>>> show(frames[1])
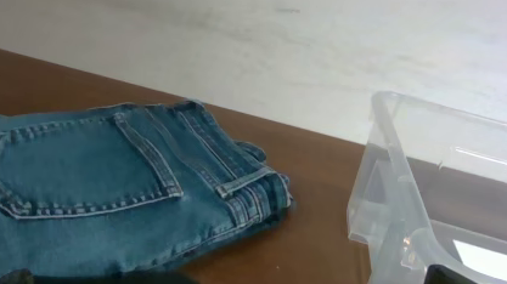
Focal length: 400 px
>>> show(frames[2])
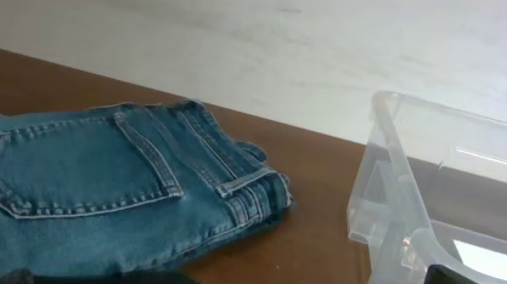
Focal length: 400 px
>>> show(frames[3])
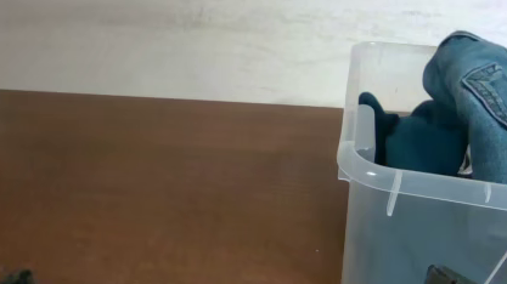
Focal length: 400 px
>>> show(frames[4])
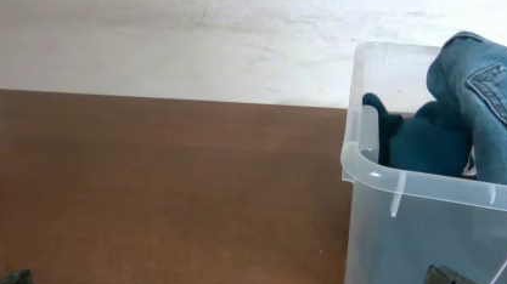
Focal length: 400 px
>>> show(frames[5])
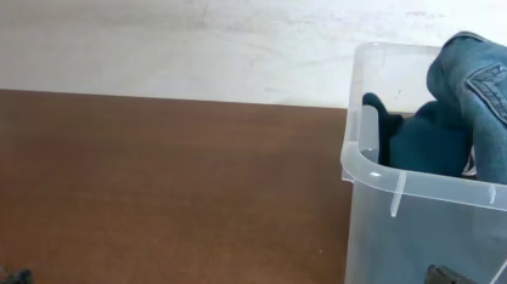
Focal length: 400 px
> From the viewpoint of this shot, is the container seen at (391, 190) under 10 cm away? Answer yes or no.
No.
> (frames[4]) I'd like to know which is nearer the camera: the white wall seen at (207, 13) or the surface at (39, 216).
Pretty sure it's the surface at (39, 216).
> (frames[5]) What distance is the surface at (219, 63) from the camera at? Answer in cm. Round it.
Close to 61 cm.
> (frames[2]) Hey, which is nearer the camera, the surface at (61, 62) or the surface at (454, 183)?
It's the surface at (454, 183).
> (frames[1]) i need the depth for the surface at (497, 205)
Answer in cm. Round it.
46 cm.
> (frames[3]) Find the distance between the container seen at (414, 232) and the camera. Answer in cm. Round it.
Around 23 cm.
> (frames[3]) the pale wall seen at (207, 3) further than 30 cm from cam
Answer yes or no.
Yes.
